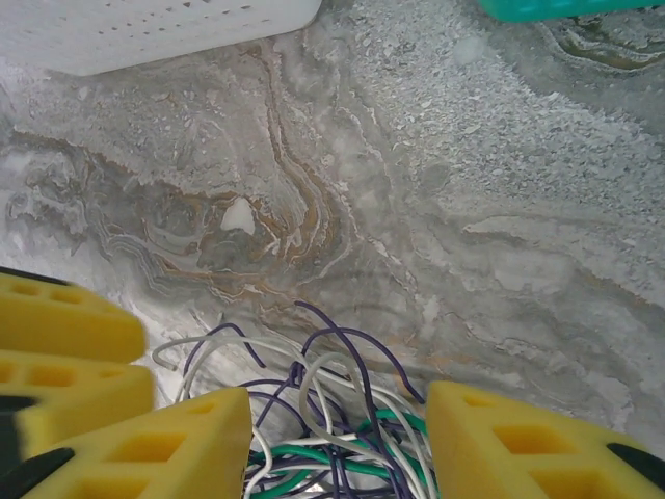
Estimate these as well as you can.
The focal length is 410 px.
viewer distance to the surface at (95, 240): 25 centimeters
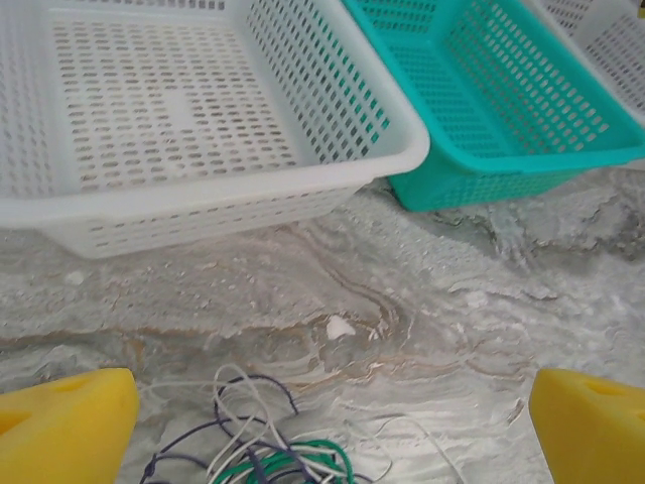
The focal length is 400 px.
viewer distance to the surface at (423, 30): 55 centimeters
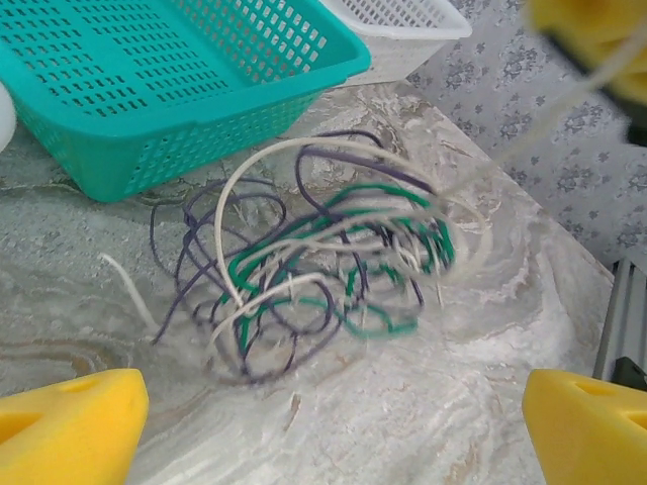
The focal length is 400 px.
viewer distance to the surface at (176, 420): 22 centimeters
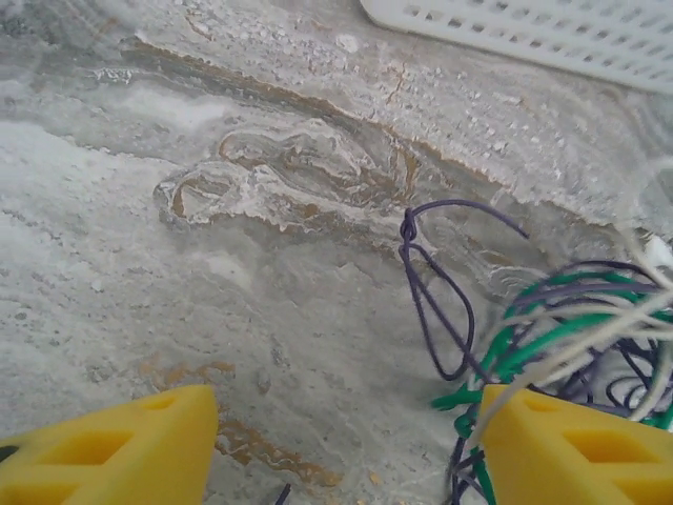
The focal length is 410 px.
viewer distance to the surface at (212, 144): 15 centimeters
